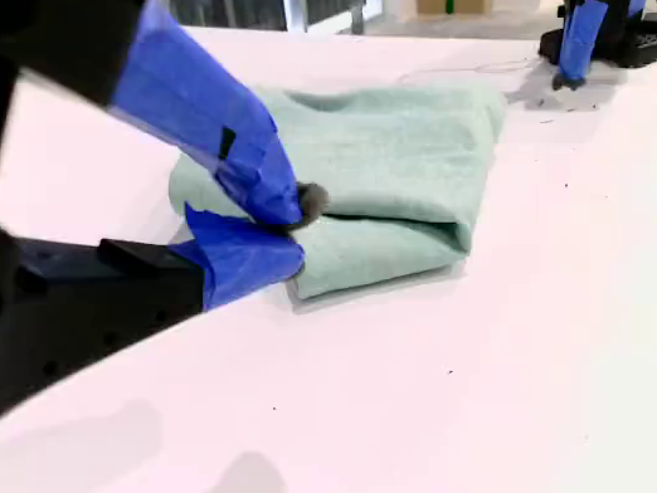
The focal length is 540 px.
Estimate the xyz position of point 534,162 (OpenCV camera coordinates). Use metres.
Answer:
(0.094, -0.042, 0.243)

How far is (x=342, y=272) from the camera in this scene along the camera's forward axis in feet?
0.57

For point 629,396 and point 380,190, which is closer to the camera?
point 629,396

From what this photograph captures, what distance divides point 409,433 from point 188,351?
0.238 feet

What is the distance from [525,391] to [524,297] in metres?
0.04

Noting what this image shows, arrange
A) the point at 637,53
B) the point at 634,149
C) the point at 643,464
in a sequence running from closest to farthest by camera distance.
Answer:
the point at 643,464
the point at 634,149
the point at 637,53

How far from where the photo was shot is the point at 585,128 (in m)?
0.27

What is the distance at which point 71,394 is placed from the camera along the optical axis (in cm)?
15.6

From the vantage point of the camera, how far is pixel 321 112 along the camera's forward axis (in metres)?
0.26

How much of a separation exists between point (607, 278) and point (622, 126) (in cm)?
13.7

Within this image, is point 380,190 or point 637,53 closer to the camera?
point 380,190

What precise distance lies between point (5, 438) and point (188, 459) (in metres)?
0.05

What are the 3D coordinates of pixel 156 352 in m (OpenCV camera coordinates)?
(-0.051, 0.035, 0.166)

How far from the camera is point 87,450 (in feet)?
0.45

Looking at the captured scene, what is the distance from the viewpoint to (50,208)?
276 millimetres

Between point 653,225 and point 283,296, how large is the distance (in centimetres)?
13.3

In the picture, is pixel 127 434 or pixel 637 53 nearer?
pixel 127 434

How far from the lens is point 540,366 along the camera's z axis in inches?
5.58

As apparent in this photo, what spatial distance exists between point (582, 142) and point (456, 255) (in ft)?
0.41

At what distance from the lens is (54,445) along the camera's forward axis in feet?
0.46

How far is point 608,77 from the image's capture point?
334 mm

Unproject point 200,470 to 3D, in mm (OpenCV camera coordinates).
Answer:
(-30, 58, 129)

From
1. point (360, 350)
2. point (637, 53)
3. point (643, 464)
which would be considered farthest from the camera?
point (637, 53)
